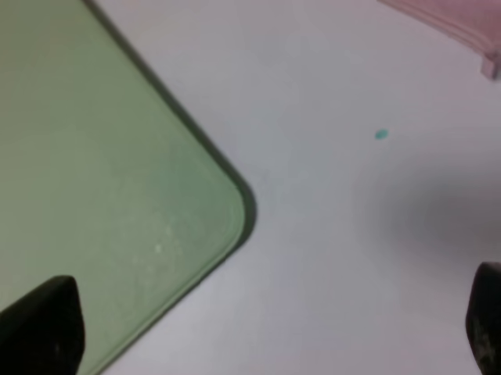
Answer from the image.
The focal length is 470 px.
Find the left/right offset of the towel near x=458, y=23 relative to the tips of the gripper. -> About 13.0 centimeters right, I think.
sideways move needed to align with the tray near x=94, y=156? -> Something like 12.5 centimeters left.
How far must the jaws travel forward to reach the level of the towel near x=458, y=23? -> The towel near x=458, y=23: 22.5 centimeters.
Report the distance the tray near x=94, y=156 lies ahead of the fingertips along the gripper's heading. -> That'd be 24.5 centimeters.
